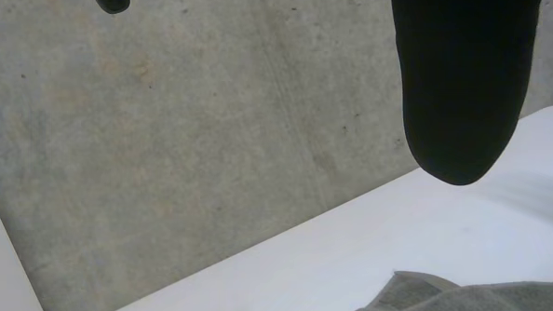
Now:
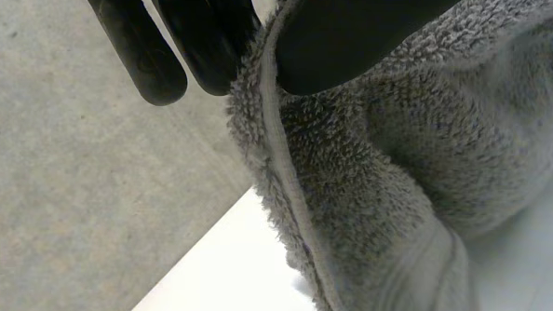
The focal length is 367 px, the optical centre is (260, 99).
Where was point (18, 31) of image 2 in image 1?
[189, 8]
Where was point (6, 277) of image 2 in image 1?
[121, 203]
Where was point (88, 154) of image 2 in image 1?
[210, 127]
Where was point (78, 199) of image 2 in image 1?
[190, 162]
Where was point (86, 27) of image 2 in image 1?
[241, 19]
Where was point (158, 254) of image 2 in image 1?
[237, 233]
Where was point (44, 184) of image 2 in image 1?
[169, 140]
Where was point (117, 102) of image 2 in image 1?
[246, 91]
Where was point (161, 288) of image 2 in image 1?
[230, 263]
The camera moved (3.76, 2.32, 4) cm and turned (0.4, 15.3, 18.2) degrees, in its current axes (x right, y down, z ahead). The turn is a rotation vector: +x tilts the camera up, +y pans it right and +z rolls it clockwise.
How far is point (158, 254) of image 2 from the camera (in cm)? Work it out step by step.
Match in image 1: (237, 233)
Lens distortion: small
Corrected for the turn = (237, 233) rotated by (-0.4, -15.3, -18.2) degrees = (183, 257)
Shift in x = 183 − 158 = 25 px
Pixels from centre = 183 − 260 = -77 px
Depth = (focal length × move right − pixels from centre × move ahead) ÷ shift = (367 × 3.76 − (-77) × 4) ÷ 25 = (1379.92 − (-308)) ÷ 25 = 1687.92 ÷ 25 = 67.5 cm
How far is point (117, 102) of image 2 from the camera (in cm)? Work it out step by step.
Match in image 1: (246, 91)
Lens distortion: small
Corrected for the turn = (246, 91) rotated by (-0.4, -15.3, -18.2) degrees = (145, 114)
Shift in x = 145 − 117 = 28 px
Pixels from centre = 145 − 260 = -115 px
Depth = (focal length × move right − pixels from centre × move ahead) ÷ shift = (367 × 3.76 − (-115) × 4) ÷ 28 = (1379.92 − (-460)) ÷ 28 = 1839.92 ÷ 28 = 65.7 cm
